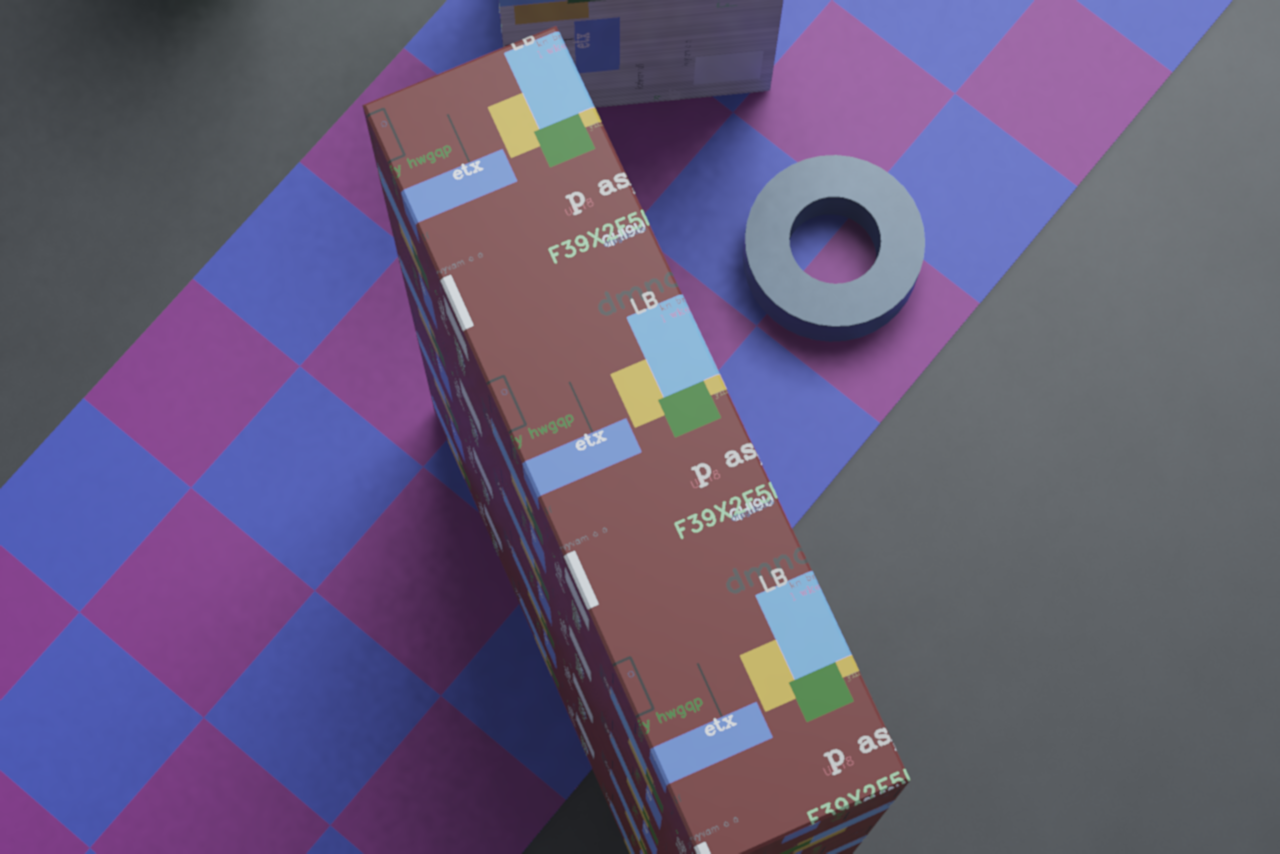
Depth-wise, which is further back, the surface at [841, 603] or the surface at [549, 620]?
The surface at [841, 603]

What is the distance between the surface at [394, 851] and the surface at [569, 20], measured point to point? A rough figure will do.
28 cm

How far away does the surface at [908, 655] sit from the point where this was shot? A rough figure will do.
94 cm

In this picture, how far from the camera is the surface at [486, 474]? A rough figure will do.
82 cm

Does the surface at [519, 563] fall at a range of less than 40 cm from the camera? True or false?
False

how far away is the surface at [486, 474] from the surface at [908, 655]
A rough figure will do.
19 cm

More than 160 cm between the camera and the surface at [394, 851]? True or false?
False

